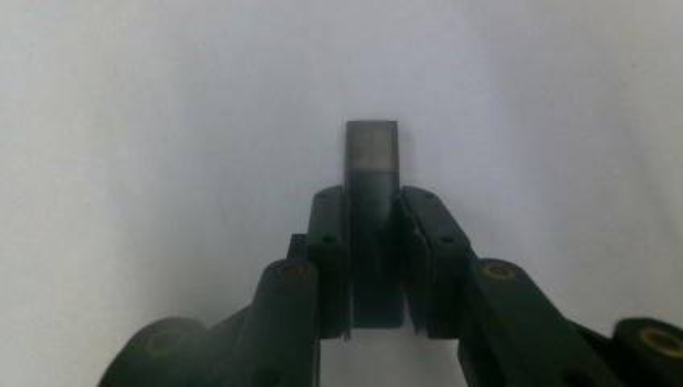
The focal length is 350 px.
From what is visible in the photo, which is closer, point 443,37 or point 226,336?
point 226,336

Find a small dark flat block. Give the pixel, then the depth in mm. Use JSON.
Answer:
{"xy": [371, 200], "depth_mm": 88}

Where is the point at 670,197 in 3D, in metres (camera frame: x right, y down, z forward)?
(0.103, 0.001, 0.108)

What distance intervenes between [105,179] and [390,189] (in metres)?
0.10

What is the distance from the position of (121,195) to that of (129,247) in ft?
0.06

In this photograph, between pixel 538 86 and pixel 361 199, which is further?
pixel 538 86

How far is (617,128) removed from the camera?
0.11 metres

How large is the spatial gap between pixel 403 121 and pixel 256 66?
0.05 meters

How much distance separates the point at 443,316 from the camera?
72 mm

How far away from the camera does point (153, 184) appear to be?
4.67 inches

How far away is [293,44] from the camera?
11.9 cm

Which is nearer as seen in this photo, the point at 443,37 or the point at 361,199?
the point at 361,199

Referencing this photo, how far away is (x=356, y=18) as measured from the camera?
118 mm

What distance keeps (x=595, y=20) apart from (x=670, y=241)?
2.90 inches

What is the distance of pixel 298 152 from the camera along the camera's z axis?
11.6cm

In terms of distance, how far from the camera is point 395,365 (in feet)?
0.36

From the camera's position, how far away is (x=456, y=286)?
0.07 metres

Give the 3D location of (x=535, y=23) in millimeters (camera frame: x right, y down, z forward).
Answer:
(64, -56, 114)
